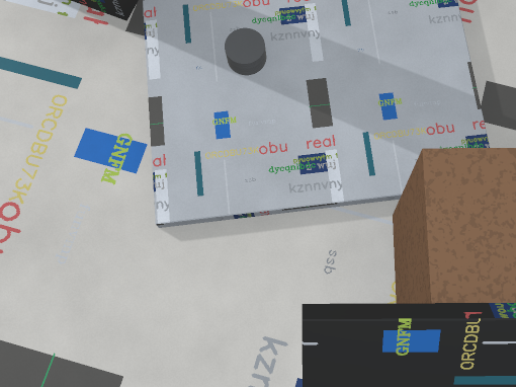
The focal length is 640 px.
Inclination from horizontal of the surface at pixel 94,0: 90°
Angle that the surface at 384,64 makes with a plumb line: 90°
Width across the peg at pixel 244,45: 0.9 inches
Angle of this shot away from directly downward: 19°
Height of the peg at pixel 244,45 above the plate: 0.5 inches
